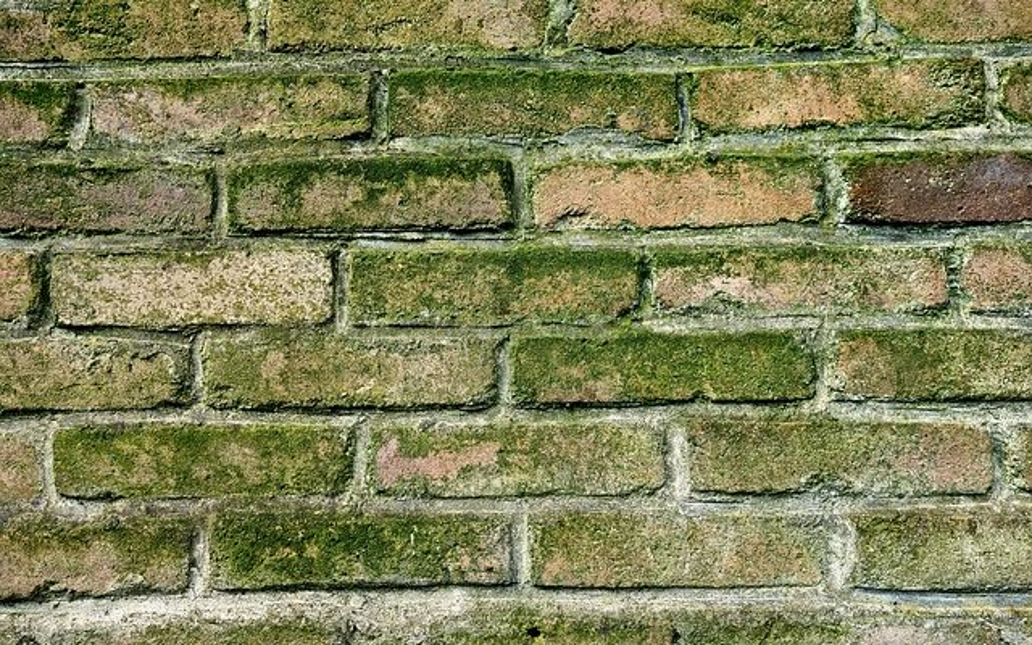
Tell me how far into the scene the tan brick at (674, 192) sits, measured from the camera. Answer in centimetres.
Approximately 113.8 cm.
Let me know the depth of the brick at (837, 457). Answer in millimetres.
Approximately 1137 mm.
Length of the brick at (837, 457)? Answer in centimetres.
Approximately 21.5 cm.
